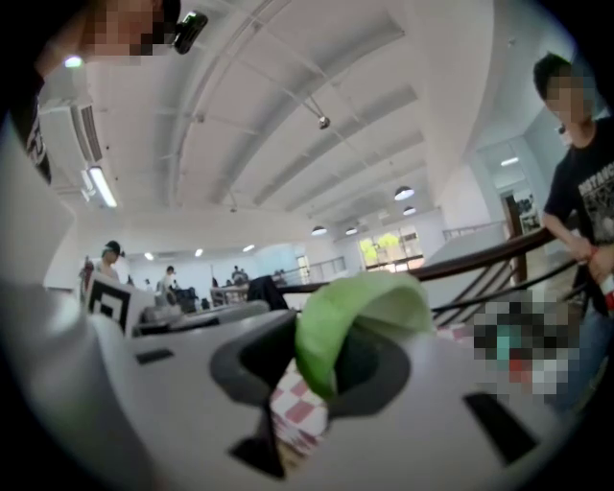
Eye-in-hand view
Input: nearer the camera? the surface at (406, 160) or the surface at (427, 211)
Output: surface at (406, 160)
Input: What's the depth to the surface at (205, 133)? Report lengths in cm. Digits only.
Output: 192
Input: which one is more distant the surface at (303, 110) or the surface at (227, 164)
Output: surface at (227, 164)
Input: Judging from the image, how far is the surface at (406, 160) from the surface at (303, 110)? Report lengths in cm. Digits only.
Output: 356
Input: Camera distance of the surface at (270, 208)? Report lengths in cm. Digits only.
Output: 542
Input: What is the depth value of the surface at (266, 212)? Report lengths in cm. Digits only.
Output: 528
